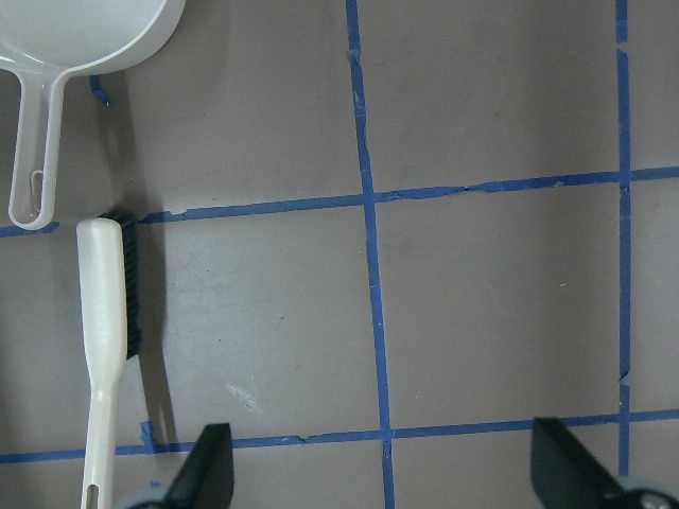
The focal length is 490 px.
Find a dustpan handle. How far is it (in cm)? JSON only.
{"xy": [36, 156], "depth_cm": 40.1}
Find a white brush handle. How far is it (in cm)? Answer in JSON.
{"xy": [100, 238], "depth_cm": 42.2}
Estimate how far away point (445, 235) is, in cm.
46.7
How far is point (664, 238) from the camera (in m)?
0.461
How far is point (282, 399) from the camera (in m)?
0.499
